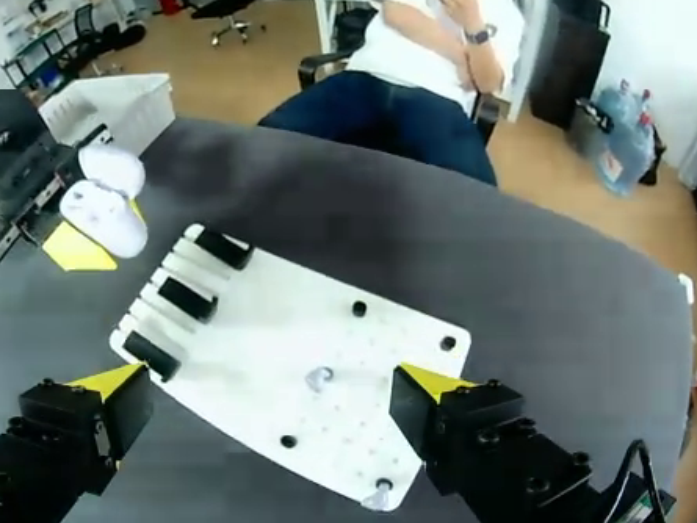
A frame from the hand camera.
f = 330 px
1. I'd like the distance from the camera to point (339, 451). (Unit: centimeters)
22.0 cm
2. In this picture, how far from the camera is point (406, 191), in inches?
13.9 in
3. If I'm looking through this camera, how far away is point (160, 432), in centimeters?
22.2 cm
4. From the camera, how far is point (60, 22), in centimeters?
197.2 cm
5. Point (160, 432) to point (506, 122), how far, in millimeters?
1975 mm
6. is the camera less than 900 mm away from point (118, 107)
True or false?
true
